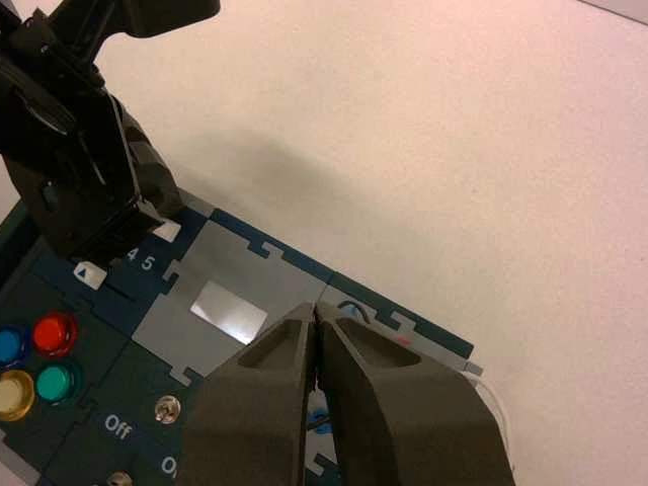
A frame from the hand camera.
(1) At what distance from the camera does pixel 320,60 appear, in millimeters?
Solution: 448 millimeters
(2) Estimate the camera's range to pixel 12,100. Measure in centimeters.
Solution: 16.7 centimeters
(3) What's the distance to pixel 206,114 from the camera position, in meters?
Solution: 0.434 meters
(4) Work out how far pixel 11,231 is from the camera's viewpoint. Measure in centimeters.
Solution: 30.9 centimeters
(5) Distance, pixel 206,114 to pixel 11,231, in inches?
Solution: 8.3 inches
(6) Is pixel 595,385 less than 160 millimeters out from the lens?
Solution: Nope
